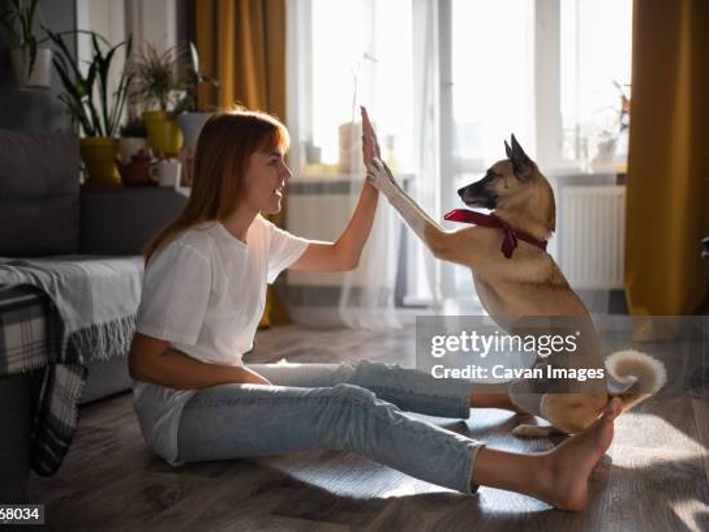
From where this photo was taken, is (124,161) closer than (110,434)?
No

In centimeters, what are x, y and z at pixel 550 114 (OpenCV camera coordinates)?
(95, -74, 353)

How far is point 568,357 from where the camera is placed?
1.63m

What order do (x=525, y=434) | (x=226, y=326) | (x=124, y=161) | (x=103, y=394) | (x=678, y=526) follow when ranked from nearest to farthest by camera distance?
(x=678, y=526) < (x=226, y=326) < (x=525, y=434) < (x=103, y=394) < (x=124, y=161)

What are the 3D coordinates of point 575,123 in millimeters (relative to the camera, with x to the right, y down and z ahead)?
(1056, -682, 3480)

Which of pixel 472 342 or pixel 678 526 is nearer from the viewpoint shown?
pixel 678 526

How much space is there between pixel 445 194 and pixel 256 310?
2357 mm

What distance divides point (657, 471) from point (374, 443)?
641 millimetres

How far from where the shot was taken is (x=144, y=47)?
3951 mm

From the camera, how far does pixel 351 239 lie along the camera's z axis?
1.80 meters

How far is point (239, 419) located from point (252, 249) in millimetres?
389

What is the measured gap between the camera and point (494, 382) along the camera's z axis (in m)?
2.19

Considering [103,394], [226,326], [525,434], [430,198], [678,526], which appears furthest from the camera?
[430,198]

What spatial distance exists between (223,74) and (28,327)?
303 centimetres

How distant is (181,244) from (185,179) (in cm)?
164

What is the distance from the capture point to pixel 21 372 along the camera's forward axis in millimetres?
1183

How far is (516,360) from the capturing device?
2565 millimetres

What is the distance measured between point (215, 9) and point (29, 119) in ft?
4.60

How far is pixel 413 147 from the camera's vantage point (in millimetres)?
3737

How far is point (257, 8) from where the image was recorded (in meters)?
3.94

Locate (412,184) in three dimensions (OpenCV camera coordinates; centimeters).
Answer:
(31, -43, 383)

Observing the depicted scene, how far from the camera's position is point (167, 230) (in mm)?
1473

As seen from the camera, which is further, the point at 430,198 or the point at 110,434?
the point at 430,198
